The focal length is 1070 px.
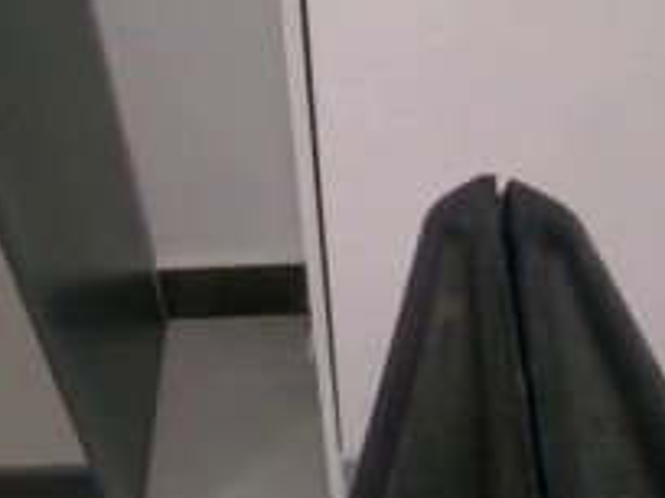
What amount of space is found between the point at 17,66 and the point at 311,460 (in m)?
0.482

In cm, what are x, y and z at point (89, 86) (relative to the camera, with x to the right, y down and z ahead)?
(-18.3, -12.3, 82.8)

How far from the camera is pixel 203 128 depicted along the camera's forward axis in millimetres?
938

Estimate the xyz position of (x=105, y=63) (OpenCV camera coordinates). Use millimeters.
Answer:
(-180, -148, 874)

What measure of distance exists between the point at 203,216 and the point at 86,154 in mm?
215

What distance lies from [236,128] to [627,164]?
1.383 feet

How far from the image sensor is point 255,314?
3.635ft

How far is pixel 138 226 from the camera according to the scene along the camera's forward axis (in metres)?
0.989

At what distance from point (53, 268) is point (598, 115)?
1.218 ft

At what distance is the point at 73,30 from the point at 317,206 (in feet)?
0.895

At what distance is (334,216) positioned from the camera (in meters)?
0.633

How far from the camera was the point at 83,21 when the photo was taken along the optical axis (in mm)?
808

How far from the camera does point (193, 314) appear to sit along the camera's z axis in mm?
1109

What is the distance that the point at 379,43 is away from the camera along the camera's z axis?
54.2 cm

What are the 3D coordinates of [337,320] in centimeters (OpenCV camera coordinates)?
(0.3, 4.7, 70.5)

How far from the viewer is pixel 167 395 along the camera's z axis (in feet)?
3.461

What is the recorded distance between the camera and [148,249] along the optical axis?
1.019m
